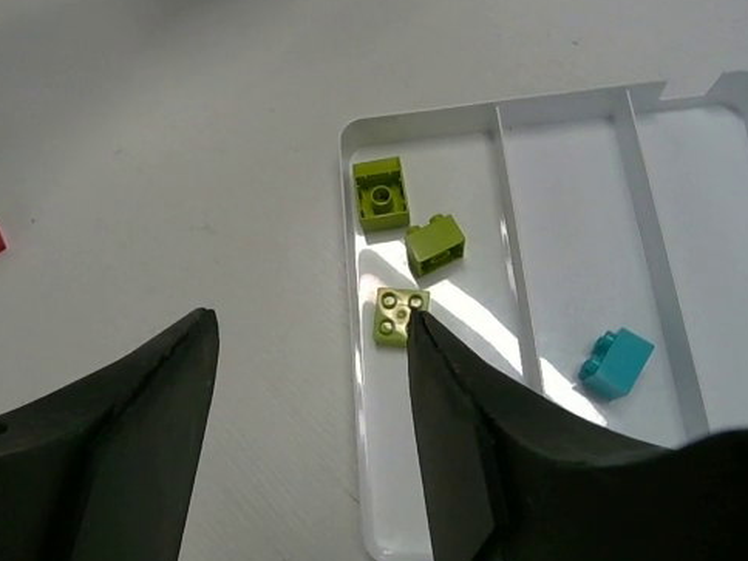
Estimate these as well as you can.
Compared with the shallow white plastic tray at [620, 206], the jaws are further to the left in the image.
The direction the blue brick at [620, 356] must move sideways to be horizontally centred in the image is left.
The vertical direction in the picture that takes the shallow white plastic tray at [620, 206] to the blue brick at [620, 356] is down.
